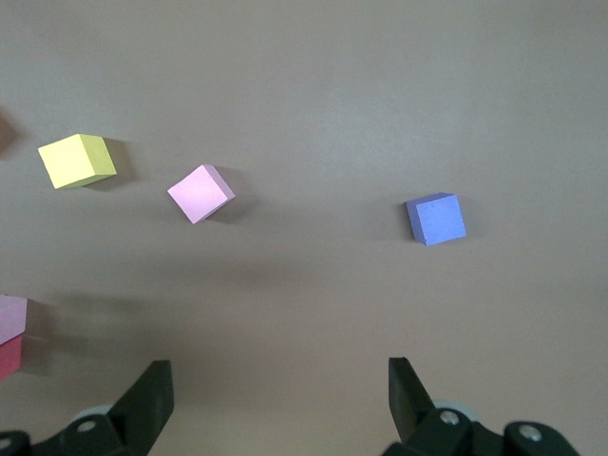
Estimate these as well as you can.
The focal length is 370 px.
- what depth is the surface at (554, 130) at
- 54.7 cm
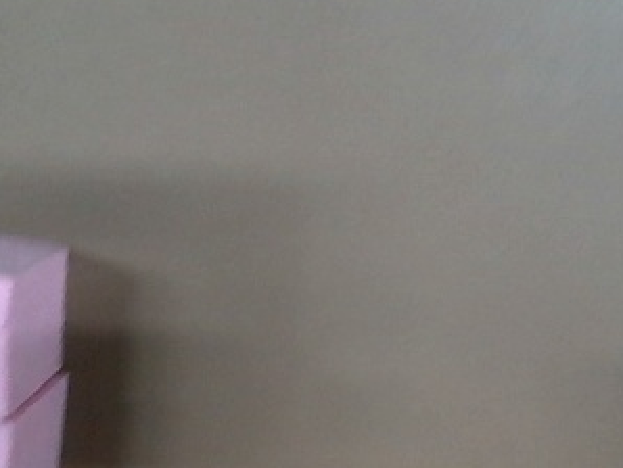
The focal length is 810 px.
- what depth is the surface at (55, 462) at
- 38.4 cm
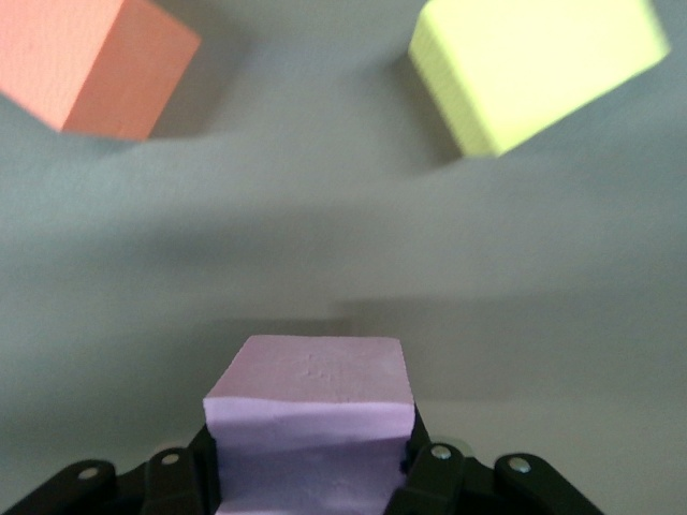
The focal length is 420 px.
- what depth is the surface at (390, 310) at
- 22.6 cm
